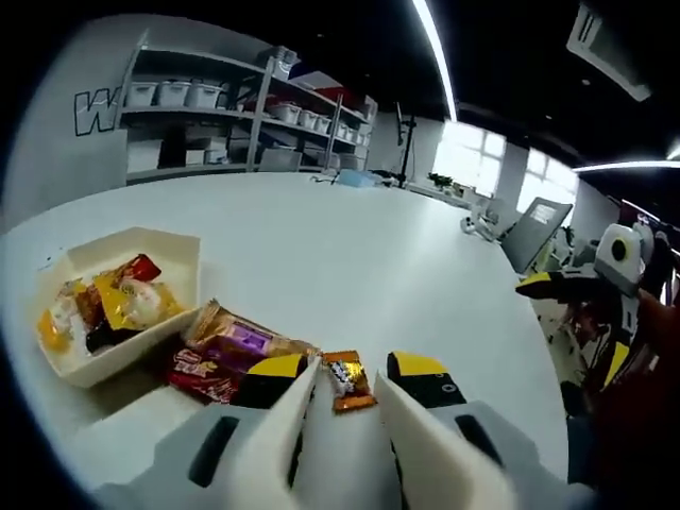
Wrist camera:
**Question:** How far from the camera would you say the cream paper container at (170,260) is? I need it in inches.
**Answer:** ~7.3 in

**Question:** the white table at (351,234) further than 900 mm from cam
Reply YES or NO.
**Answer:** NO

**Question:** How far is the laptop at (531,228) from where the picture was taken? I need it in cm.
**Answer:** ~68.4 cm

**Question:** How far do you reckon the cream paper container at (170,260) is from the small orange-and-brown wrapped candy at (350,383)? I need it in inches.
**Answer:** ~8.3 in

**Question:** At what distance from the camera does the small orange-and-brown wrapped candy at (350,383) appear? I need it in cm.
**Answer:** ~11.8 cm

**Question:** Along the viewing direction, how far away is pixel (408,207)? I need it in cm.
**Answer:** ~82.5 cm

